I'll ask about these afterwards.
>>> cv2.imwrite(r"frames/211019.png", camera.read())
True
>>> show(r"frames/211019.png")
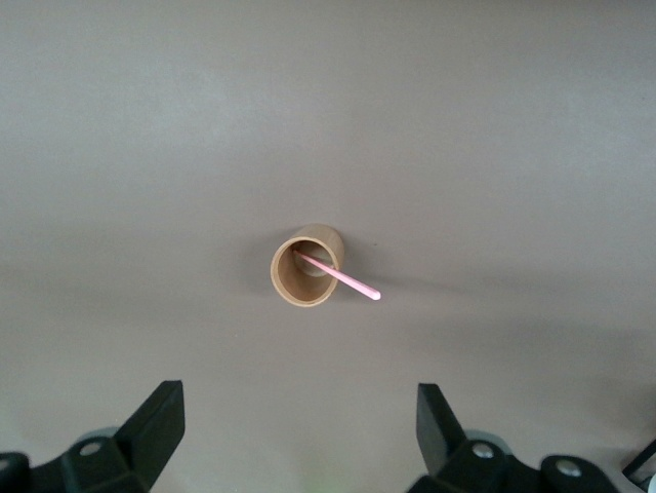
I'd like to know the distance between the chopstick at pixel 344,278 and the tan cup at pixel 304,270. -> about 0.149 meters
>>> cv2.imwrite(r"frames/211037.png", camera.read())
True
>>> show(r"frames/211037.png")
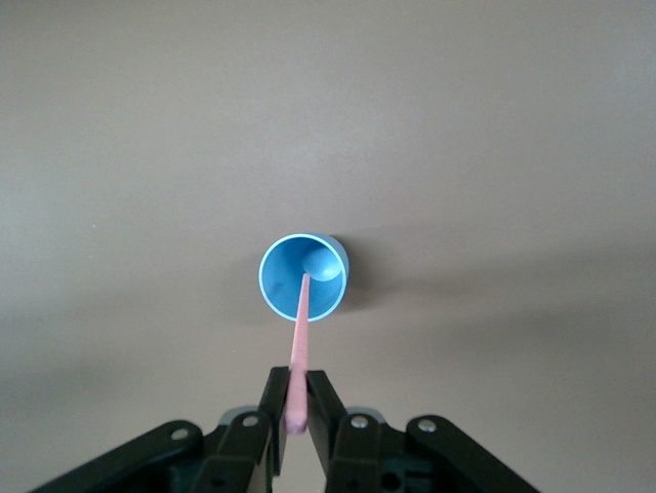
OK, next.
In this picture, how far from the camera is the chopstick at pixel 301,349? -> about 0.177 meters
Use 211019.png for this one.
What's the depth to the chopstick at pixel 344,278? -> about 0.434 meters
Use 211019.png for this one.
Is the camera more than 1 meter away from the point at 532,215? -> no
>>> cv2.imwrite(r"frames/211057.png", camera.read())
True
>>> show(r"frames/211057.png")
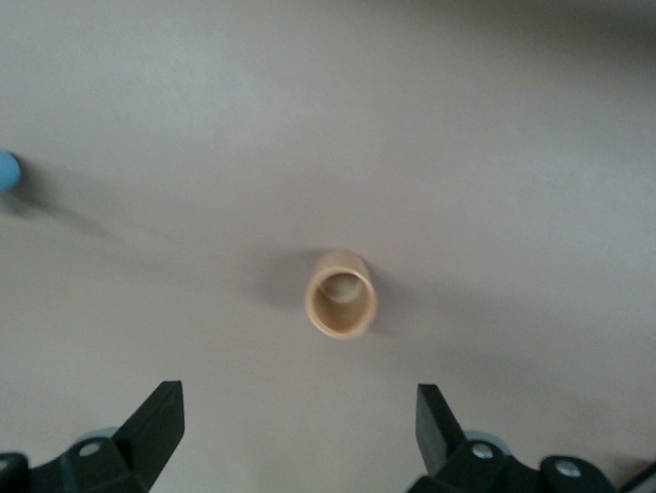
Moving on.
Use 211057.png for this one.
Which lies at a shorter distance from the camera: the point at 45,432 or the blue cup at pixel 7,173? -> the blue cup at pixel 7,173
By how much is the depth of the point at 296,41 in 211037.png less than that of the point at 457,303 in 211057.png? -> 0.158 meters
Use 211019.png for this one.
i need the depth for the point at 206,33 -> about 0.530 meters
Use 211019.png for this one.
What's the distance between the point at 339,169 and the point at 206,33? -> about 0.256 meters
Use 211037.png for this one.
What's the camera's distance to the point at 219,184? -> about 0.459 meters
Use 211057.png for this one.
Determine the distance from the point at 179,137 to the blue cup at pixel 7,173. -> about 0.238 meters
